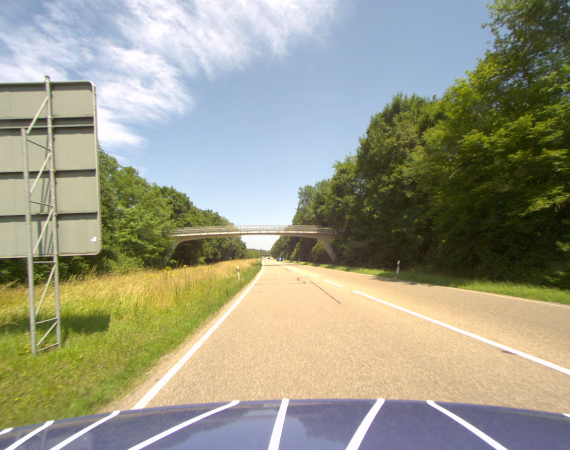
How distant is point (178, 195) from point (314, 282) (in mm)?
41828

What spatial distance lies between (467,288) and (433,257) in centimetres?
1111

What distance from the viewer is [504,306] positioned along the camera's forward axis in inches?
329

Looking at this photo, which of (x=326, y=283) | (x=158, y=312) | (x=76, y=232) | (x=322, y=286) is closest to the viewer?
(x=76, y=232)

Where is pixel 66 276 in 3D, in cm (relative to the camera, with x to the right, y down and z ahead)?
(-1594, 381, 2041)

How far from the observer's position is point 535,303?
8699 mm

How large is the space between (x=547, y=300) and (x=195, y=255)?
5700 centimetres

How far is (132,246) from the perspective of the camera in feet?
110

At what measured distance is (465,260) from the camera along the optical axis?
712 inches

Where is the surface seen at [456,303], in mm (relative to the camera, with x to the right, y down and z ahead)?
(5771, 2623, 9170)

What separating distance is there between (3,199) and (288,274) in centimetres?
2126

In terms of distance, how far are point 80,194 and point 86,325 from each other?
3350mm

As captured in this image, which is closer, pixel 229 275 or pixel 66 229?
pixel 66 229

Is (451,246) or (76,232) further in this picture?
(451,246)

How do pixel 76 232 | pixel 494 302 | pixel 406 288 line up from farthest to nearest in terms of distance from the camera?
pixel 406 288, pixel 494 302, pixel 76 232

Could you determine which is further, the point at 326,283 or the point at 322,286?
the point at 326,283

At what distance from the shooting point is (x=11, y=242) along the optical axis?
5.08 metres

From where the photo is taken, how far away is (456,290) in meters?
12.3

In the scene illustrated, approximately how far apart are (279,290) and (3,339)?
9.45 m

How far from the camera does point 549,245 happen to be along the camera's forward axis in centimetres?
1331

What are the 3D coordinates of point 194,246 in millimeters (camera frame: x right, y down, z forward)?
(-16968, 4305, 53197)

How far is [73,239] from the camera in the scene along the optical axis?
5.07 m

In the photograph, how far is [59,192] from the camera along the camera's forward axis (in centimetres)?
516
